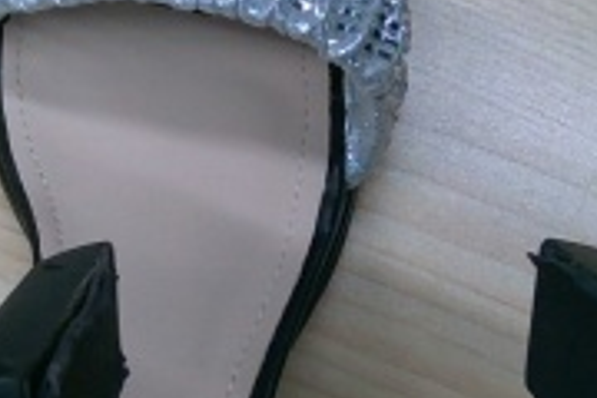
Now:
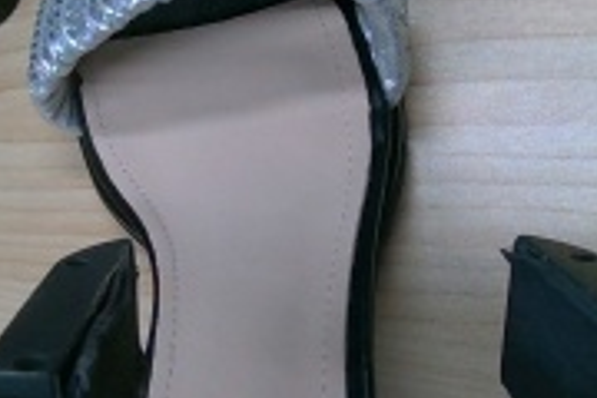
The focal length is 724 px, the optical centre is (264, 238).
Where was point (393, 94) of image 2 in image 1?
[352, 178]
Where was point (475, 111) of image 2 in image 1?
[426, 215]
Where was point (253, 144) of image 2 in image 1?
[187, 177]
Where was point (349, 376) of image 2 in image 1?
out of view
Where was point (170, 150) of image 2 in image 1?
[91, 146]
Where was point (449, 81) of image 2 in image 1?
[410, 172]
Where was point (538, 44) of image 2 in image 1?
[510, 170]
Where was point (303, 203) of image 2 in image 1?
[222, 274]
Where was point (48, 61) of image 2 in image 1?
out of view
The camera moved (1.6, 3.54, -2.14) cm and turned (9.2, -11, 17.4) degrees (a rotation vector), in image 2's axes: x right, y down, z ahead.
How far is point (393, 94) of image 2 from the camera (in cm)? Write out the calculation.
Match in image 1: (352, 178)
Lens distortion: small
Corrected for the turn = (352, 178) rotated by (-9.2, 11, -17.4) degrees = (490, 247)
Parallax in y = 247 − 94 = 153 px
Pixels from centre = 247 − 238 = 9 px
Depth = (focal length × move down − pixels from centre × move ahead) / parallax = (724 × 3.54 − 9 × (-2.14)) / 153 = (2562.96 − (-19.26)) / 153 = 2582.22 / 153 = 16.9 cm
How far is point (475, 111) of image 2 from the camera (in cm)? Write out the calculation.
Match in image 1: (426, 215)
Lens distortion: small
Corrected for the turn = (426, 215) rotated by (-9.2, 11, -17.4) degrees = (582, 260)
Parallax in y = 260 − 111 = 149 px
Pixels from centre = 260 − 238 = 22 px
Depth = (focal length × move down − pixels from centre × move ahead) / parallax = (724 × 3.54 − 22 × (-2.14)) / 149 = (2562.96 − (-47.08)) / 149 = 2610.04 / 149 = 17.5 cm
